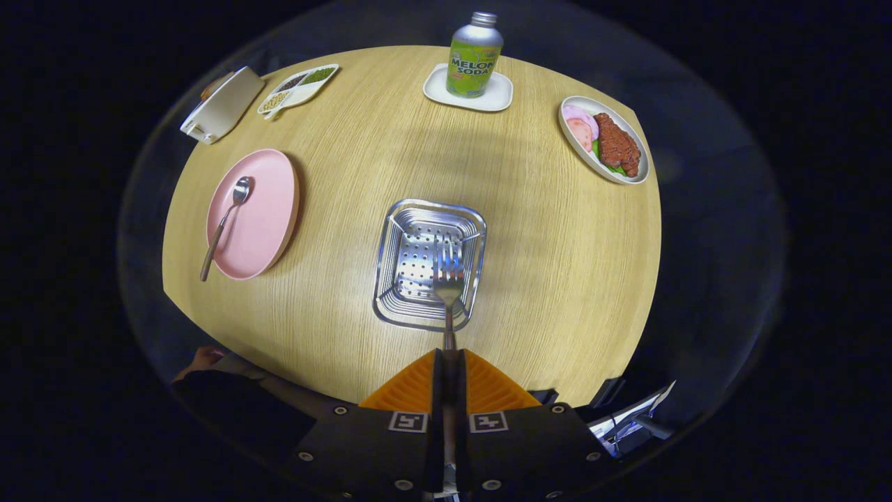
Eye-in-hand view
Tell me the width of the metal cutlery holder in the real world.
12.3 centimeters.
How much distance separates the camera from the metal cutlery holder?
25.9 centimeters.
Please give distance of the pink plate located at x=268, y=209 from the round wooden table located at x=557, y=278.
41.9 centimeters.
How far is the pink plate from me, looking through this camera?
24.2 centimeters.
